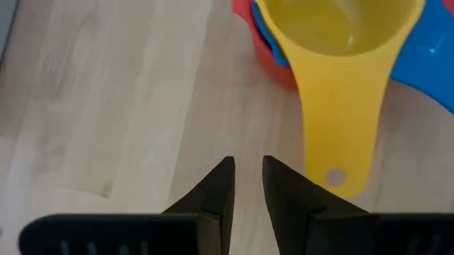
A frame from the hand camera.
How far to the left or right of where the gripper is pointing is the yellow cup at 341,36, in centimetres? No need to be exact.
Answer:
6 cm to the right
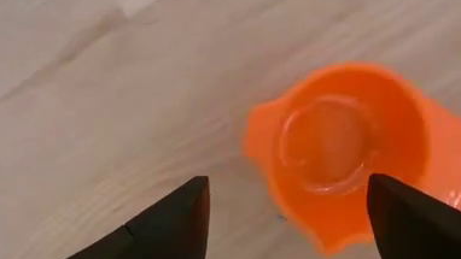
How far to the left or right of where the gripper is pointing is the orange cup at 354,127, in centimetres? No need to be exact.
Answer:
3 cm to the right
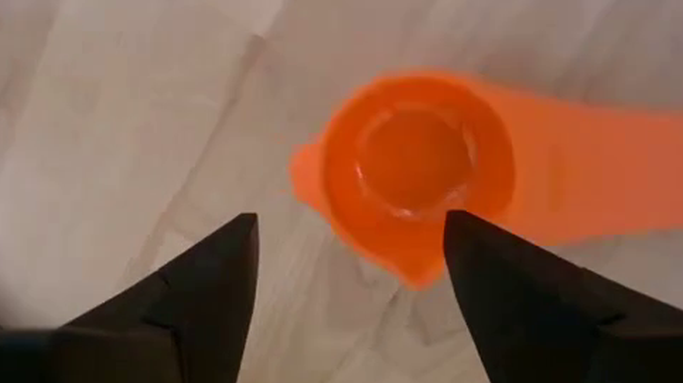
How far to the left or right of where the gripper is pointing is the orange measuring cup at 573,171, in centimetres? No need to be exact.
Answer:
6 cm to the right
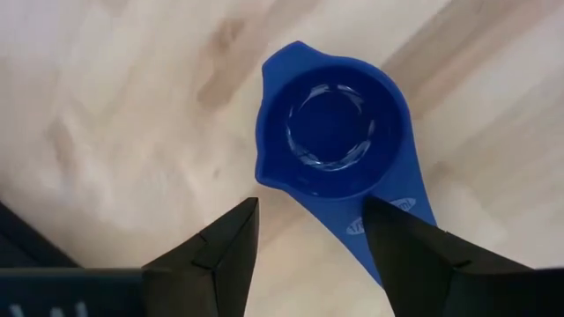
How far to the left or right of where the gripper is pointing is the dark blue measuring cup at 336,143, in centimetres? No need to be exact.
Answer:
1 cm to the right
